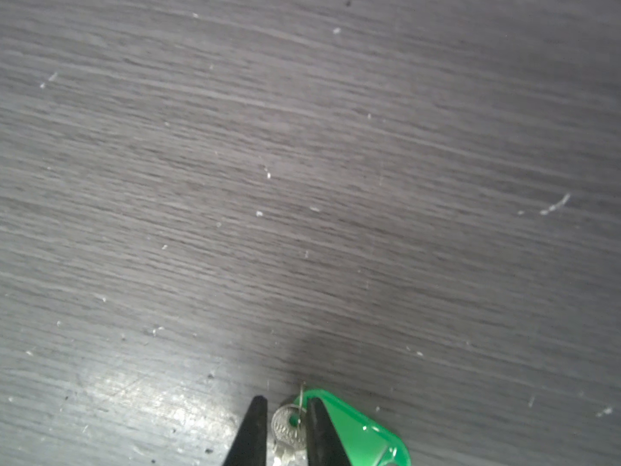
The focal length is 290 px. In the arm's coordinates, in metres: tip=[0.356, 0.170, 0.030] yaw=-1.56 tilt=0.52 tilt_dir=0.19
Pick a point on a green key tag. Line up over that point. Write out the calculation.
Green key tag: pixel (376, 450)
Where the gripper would land: (288, 388)
Error right in the picture ≈ 0.034 m
Error up in the picture ≈ -0.020 m
Picture right, in the arm's axes = (cos(yaw), sin(yaw)) = (cos(-1.56), sin(-1.56)) = (0.011, -1.000)
Picture up, in the arm's axes = (-sin(yaw), cos(yaw)) = (1.000, 0.011)
Move = error right × picture right + error up × picture up = 0.034 × (0.011, -1.000) + (-0.020) × (1.000, 0.011) = (-0.020, -0.034) m
Target = tip + move = (0.356, 0.170) + (-0.020, -0.034) = (0.336, 0.136) m
Distance to move = √((-0.020)² + (-0.034)²) = 0.039 m
Lined up before the move (within 0.02 m)? 0.039 ≥ 0.02, so no
